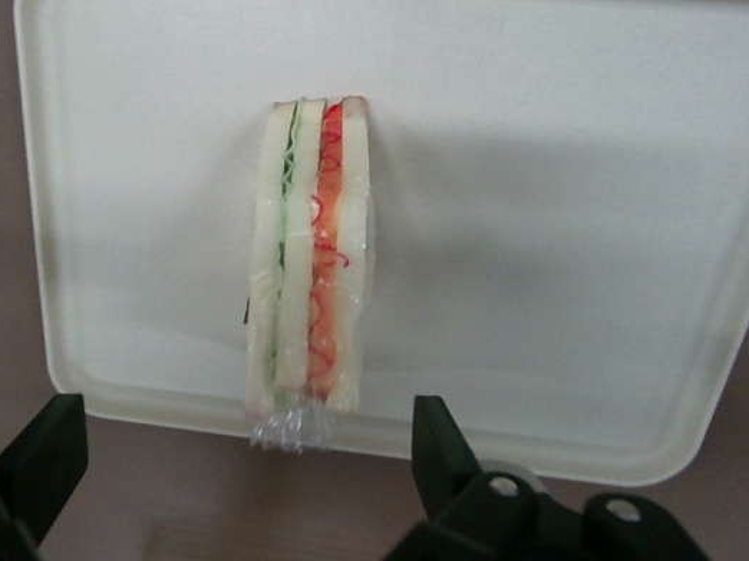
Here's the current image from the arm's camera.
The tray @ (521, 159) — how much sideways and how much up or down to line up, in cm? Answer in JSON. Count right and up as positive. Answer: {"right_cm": 12.5, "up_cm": 6.5}
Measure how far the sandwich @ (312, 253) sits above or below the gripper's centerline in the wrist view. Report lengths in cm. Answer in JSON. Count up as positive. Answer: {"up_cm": 2.8}
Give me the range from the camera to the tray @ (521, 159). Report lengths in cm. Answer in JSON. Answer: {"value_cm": 27.5}
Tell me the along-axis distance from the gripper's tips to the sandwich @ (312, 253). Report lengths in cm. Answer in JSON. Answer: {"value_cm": 7.7}
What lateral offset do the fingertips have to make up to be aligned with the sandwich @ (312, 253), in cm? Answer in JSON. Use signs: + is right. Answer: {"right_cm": 2.0}
